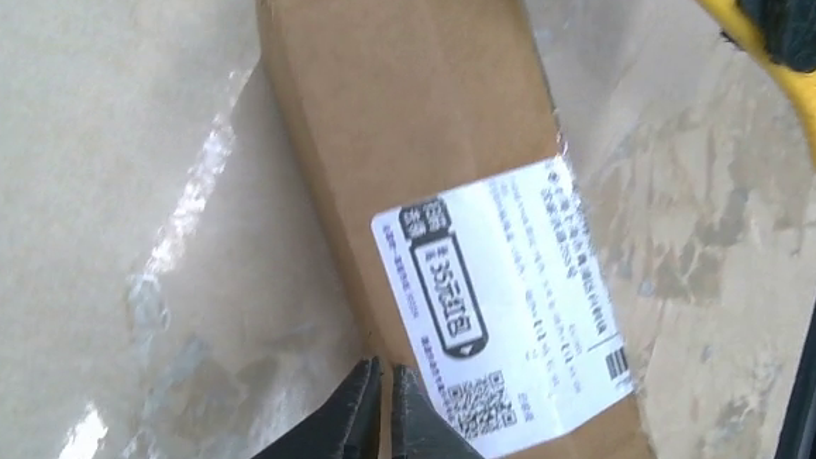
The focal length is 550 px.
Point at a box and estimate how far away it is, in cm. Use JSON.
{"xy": [402, 65], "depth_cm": 14.7}
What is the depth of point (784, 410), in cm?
31.0
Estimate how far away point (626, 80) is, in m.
0.271
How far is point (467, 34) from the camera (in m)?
0.151
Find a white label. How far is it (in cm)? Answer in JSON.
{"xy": [489, 259], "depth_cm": 15.1}
